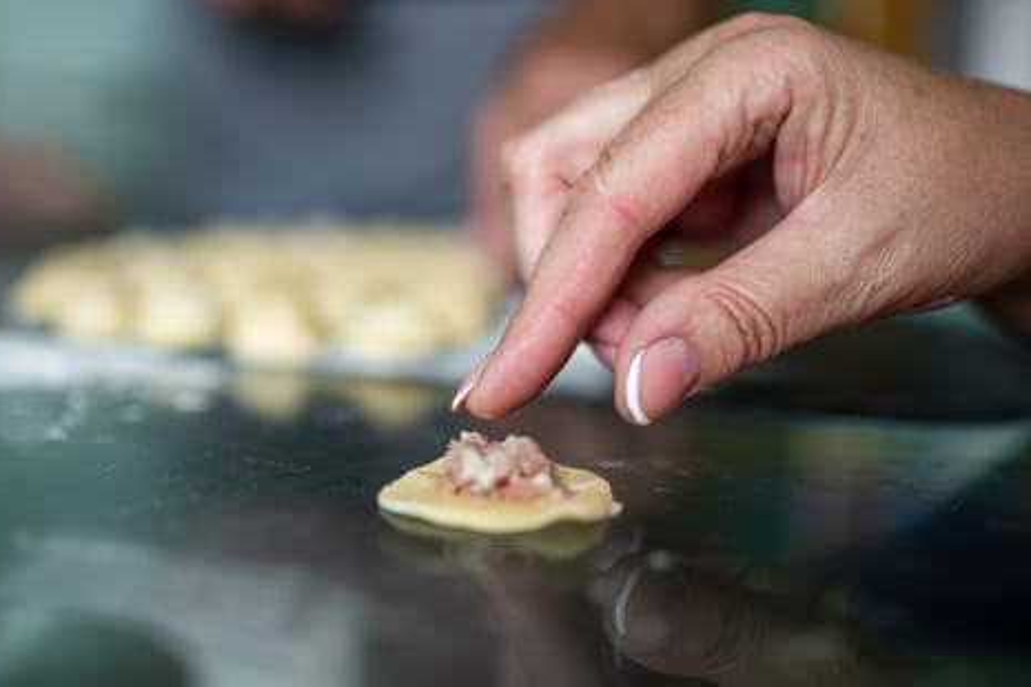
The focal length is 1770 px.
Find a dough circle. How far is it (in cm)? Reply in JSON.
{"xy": [497, 510], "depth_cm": 31.6}
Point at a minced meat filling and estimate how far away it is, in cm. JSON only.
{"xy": [499, 468], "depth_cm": 32.4}
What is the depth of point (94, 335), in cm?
48.2
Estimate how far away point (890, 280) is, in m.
0.32
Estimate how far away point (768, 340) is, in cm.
30.9
